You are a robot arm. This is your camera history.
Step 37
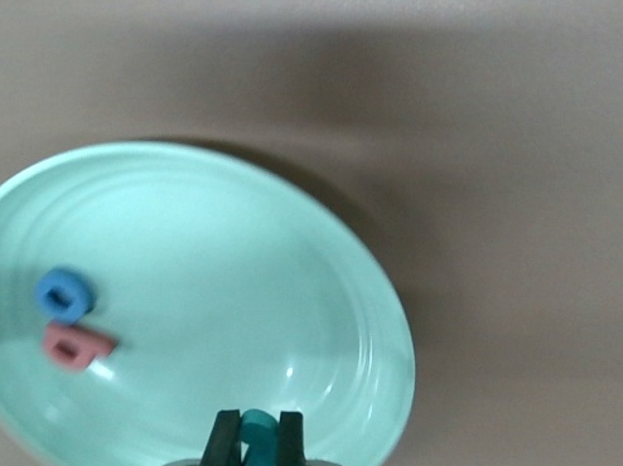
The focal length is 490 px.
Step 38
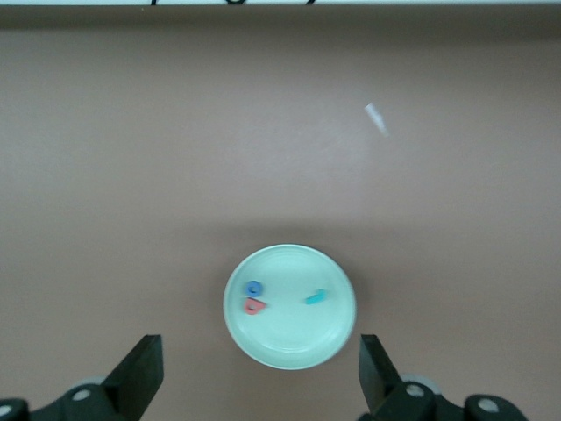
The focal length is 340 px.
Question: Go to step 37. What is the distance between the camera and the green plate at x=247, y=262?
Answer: 7.9 inches

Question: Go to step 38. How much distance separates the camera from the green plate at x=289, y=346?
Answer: 21.3 inches

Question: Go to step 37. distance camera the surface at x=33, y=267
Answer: 8.1 inches

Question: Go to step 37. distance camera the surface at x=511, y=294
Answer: 7.9 inches

